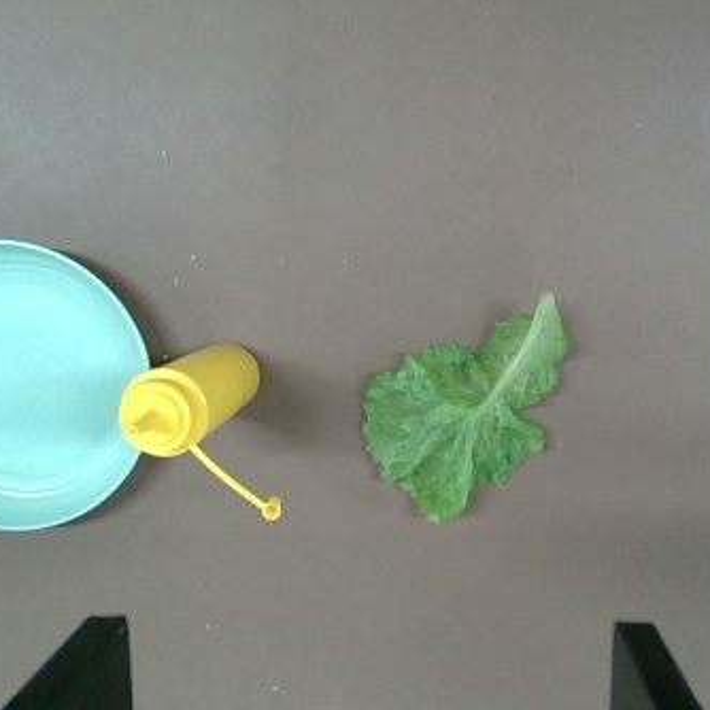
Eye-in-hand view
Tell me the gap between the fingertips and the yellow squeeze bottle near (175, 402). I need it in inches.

About 11.3 inches straight-line.

